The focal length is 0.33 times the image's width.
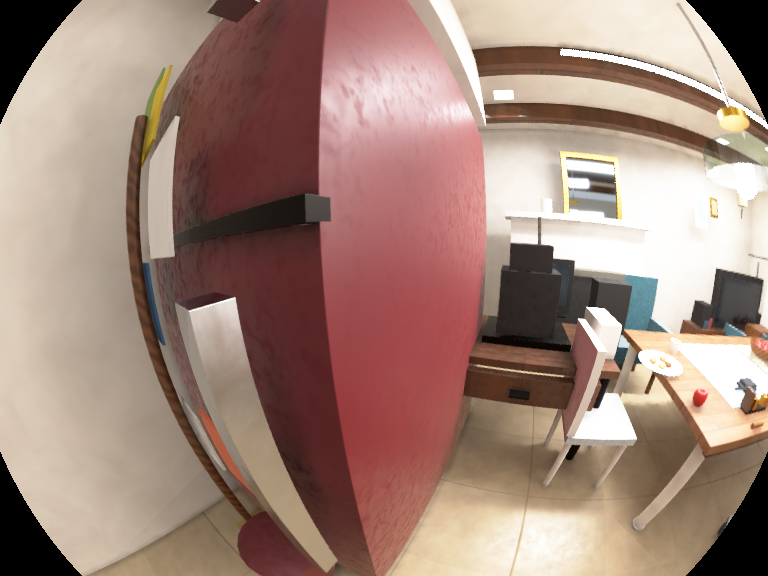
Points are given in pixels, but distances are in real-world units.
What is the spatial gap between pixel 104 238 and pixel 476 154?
179.6 centimetres

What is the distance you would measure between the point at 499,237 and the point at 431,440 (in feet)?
10.65

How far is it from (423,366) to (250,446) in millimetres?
423

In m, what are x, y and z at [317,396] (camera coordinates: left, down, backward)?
(0.088, 0.144, -0.304)

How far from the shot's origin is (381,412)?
0.40 meters

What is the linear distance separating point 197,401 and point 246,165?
3.292 feet

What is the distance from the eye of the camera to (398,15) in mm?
325

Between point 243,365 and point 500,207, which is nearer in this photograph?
point 243,365

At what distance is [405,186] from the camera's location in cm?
40.9

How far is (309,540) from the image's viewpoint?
0.33m

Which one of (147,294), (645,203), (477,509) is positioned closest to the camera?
(147,294)

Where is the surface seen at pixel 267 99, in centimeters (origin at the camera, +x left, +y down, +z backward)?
(15.7, -25.5, -24.7)

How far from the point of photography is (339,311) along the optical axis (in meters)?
0.28

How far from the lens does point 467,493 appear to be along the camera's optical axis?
3.550 feet

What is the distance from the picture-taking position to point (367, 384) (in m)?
0.35

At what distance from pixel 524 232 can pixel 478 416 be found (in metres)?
1.93

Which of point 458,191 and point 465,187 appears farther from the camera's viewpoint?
point 465,187

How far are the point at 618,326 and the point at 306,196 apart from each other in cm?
161.2

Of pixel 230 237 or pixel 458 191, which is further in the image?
pixel 458 191

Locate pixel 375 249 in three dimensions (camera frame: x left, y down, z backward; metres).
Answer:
(0.012, -0.053, -0.340)

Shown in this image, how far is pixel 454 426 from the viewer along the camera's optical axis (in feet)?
4.10

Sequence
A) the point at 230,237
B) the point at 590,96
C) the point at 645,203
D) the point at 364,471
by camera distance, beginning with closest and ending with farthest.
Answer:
the point at 230,237 < the point at 364,471 < the point at 590,96 < the point at 645,203

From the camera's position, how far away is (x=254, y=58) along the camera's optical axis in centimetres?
24.9
